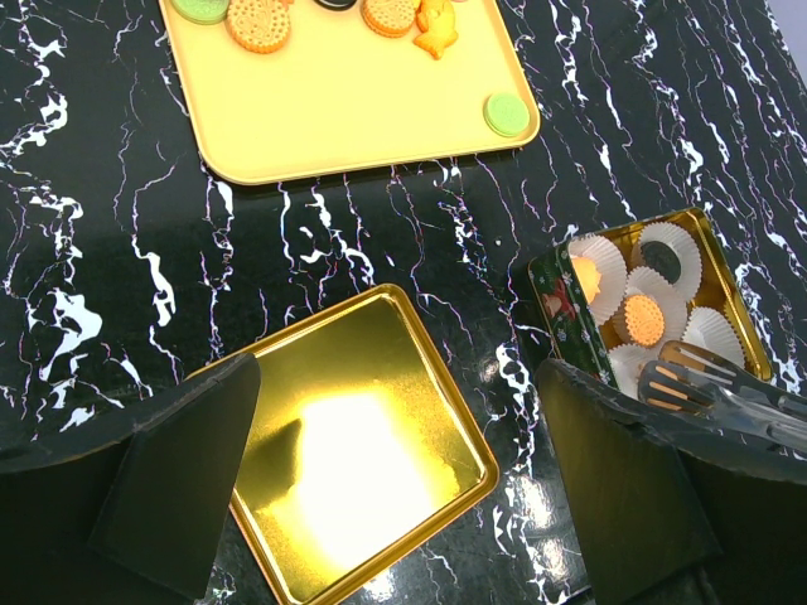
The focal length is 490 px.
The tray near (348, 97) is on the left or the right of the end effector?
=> Left
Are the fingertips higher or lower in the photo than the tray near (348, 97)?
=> Lower
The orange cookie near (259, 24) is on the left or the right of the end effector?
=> Left
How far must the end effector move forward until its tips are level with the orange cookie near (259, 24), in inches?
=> 13.5 inches
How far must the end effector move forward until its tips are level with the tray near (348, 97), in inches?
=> 12.7 inches
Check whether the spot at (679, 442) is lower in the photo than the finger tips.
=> Yes
